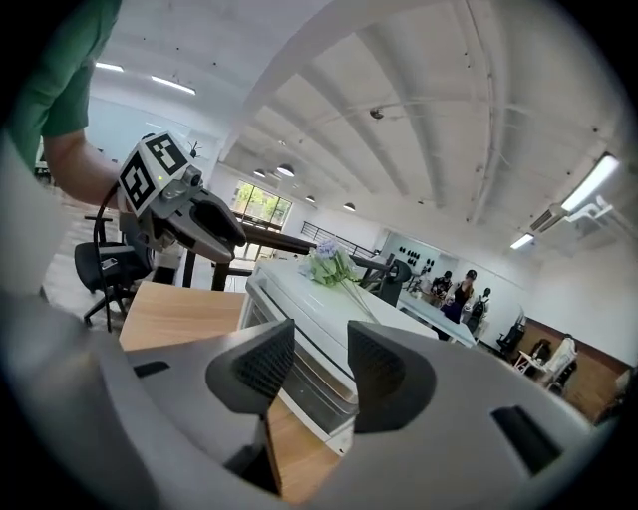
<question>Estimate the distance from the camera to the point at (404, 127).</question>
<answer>about 2.5m</answer>
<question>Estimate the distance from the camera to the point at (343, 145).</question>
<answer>about 4.4m</answer>
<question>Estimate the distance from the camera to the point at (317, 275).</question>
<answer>about 0.3m</answer>
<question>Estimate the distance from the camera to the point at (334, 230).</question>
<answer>about 7.6m</answer>
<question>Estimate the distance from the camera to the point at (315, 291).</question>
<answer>about 0.3m</answer>
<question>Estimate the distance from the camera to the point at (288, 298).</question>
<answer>about 0.3m</answer>
